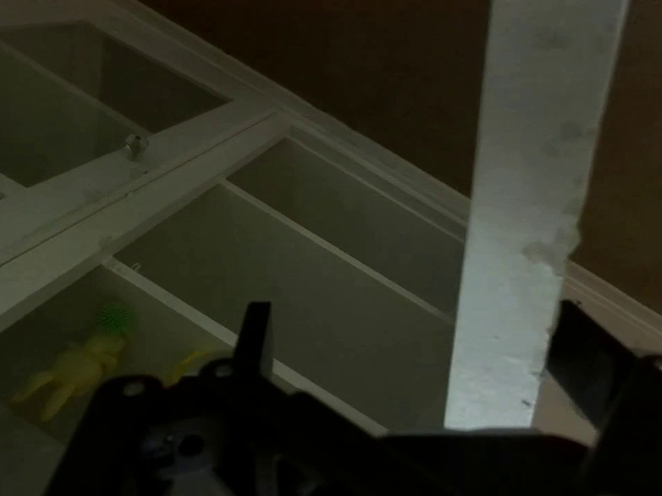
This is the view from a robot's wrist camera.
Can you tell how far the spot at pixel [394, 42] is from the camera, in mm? 1049 mm
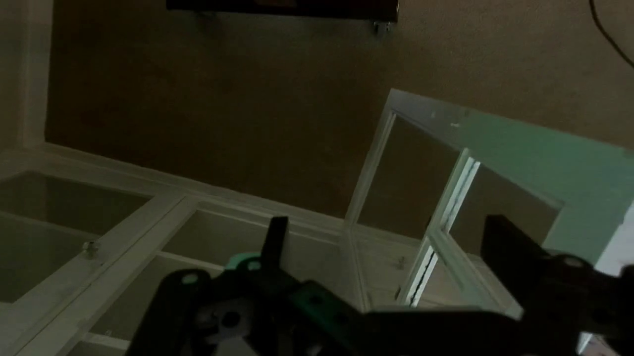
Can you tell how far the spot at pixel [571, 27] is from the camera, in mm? 1116 mm
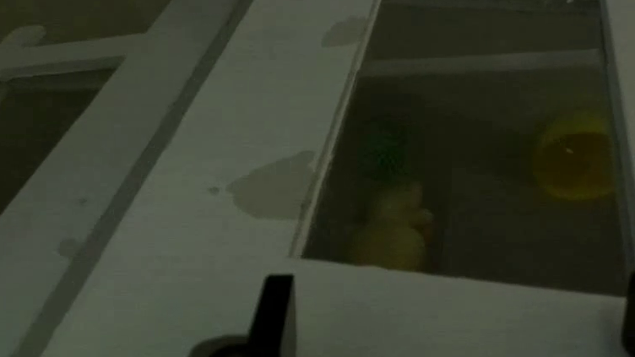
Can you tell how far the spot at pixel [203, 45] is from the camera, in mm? 391 mm
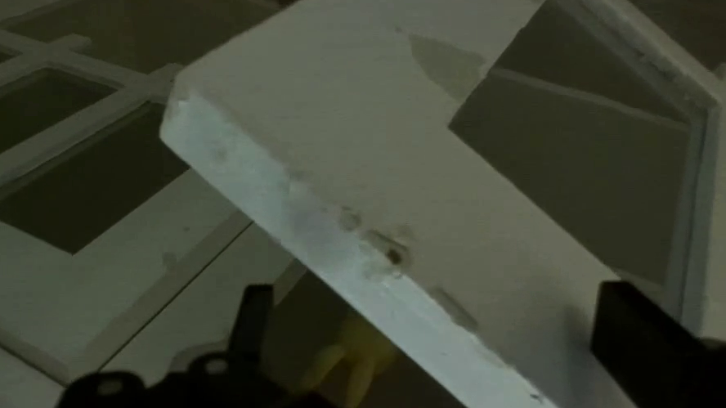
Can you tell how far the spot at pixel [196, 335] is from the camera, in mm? 343 mm
